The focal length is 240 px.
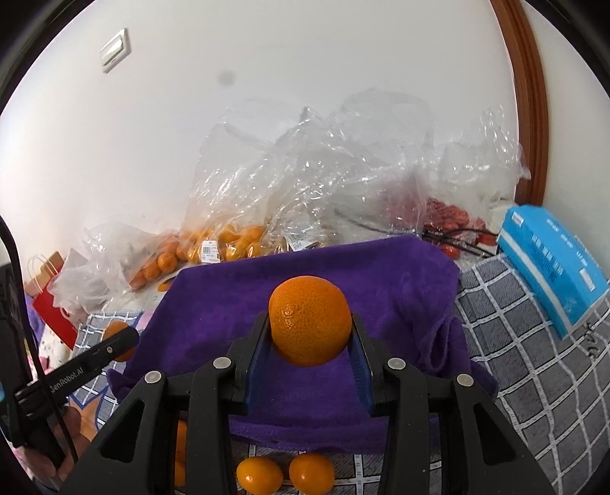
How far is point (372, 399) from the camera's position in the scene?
63 millimetres

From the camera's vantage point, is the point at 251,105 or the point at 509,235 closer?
the point at 509,235

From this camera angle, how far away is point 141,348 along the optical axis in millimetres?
210

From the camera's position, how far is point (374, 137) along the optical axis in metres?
0.17

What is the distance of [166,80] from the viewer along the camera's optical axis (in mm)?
271

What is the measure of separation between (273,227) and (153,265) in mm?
260

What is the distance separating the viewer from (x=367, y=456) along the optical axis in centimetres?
12.2

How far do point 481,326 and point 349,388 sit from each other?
0.14m

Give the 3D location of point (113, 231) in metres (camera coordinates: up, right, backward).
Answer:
(0.048, -0.334, -0.297)

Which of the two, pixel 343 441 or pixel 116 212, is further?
pixel 116 212

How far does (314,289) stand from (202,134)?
382mm

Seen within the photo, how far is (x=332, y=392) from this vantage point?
0.17 meters

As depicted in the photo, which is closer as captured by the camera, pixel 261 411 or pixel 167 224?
pixel 261 411

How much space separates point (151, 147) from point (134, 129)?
63 mm

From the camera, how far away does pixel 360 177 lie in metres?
0.24

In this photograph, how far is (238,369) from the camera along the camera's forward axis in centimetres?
7.2

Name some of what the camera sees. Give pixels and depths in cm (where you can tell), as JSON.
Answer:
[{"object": "towel", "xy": [381, 274], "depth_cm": 25.6}, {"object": "blue tissue box", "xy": [549, 263]}]

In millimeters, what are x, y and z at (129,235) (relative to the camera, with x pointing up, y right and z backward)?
(42, -312, -320)
